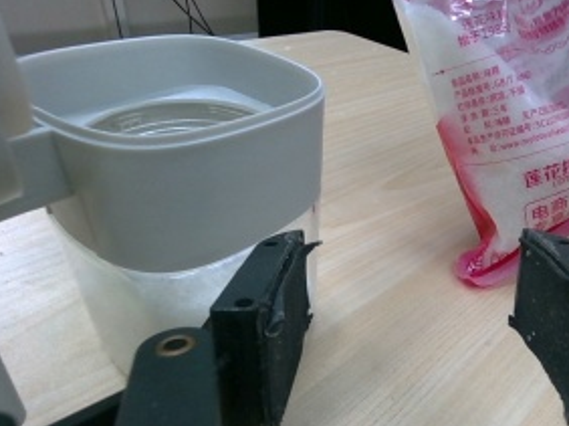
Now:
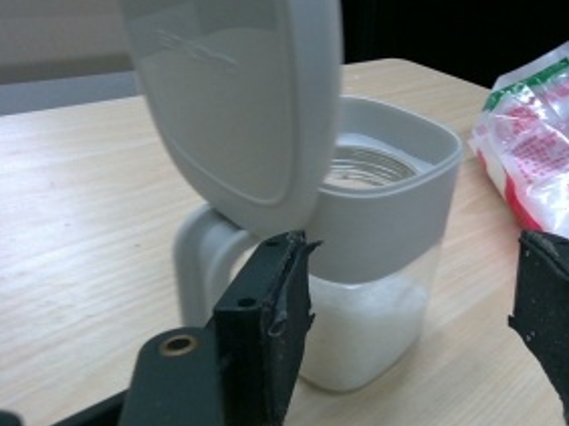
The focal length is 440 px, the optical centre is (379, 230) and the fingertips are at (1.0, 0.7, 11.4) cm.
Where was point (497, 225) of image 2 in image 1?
[418, 202]
